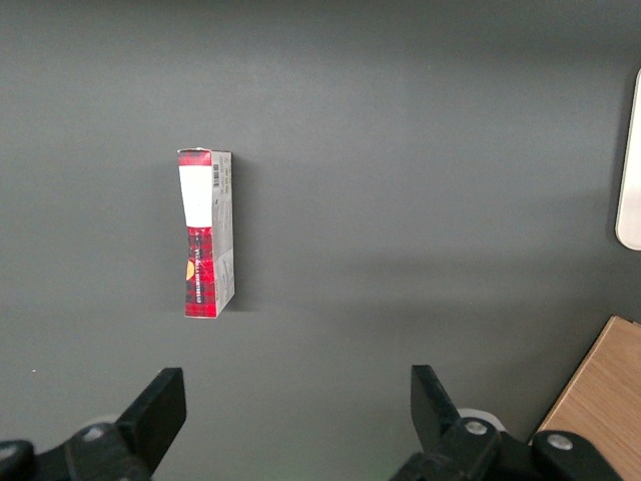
> From this vantage point, how far off is pixel column 348, row 234? I need it in millimetres. Use a full sentence.
Pixel column 348, row 234 has a depth from the camera of 550 mm.
> Estimate how far from the lens pixel column 24, row 354 is. I need it in millimetres. Use a full sentence.
From the look of it, pixel column 24, row 354 is 590 mm from the camera.
> what is distance of pixel column 583, row 135 to the camera
I need it in millimetres. Use a full sentence.
Seen from the camera, pixel column 583, row 135 lies at a depth of 520 mm.
